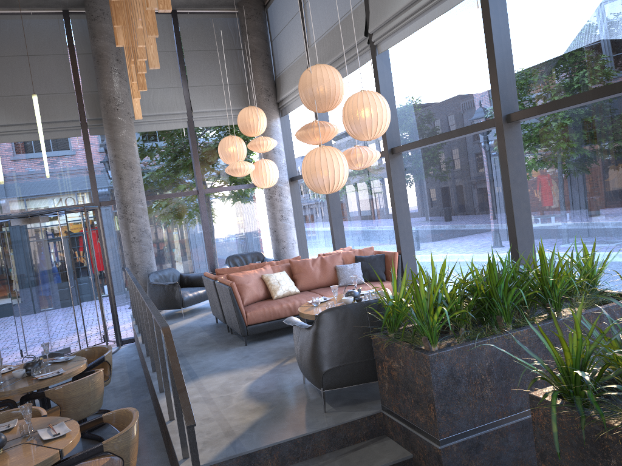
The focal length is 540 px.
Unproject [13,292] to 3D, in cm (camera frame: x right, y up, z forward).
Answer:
(-481, -97, 871)

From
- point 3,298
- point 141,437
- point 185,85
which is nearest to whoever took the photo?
point 141,437

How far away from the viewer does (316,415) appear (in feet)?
12.5

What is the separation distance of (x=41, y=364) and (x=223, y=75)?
21.2ft

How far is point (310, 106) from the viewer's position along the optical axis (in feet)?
17.8

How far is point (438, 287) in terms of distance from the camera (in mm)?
3176

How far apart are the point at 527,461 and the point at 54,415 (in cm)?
406

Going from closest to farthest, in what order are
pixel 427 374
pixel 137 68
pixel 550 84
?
pixel 427 374 < pixel 550 84 < pixel 137 68

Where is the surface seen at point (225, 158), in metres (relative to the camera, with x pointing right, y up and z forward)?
(-1.38, 1.20, 8.69)

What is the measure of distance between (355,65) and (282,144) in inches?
124

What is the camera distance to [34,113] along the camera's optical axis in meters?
9.01

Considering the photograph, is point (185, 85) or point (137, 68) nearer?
point (137, 68)

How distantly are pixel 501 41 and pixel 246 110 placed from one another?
14.8 ft

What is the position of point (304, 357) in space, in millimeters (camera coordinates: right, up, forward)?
(-52, -925, 4011)

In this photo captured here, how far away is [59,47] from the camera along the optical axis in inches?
362

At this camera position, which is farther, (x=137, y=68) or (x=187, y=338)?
(x=187, y=338)

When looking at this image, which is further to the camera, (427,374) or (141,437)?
(141,437)

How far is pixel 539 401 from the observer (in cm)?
230

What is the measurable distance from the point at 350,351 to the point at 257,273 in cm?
299

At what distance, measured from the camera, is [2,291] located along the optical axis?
28.1 ft

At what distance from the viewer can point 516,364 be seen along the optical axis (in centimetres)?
330

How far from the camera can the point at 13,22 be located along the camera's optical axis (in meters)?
8.94

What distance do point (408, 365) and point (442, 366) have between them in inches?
10.2
